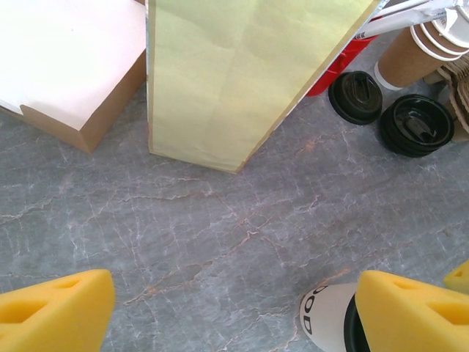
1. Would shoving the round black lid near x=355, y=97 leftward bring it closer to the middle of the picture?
Yes.
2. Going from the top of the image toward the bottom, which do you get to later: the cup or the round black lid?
The cup.
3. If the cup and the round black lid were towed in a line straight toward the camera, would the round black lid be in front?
No.
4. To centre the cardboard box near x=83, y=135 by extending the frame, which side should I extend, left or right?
Left.
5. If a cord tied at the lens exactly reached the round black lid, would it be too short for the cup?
No.
